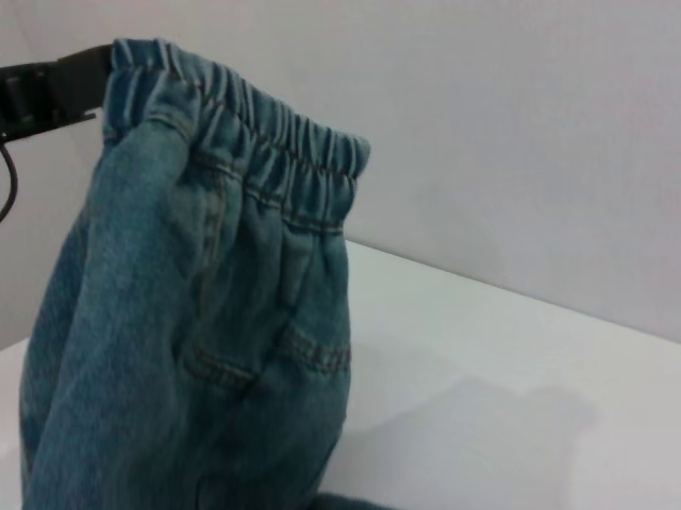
[request] How far from the camera would you say the spot at pixel <582, 291> is? Answer in mm. Format: JSON
[reply] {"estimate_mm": 439}
[request] need distance the spot at pixel <659, 364> to the spot at pixel <638, 380>
Answer in mm. Format: JSON
[reply] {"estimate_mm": 19}
[request] Estimate the real-world distance between the spot at pixel <582, 291> and the spot at pixel <569, 252>. Answer in mm. Format: JSON
[reply] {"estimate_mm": 30}
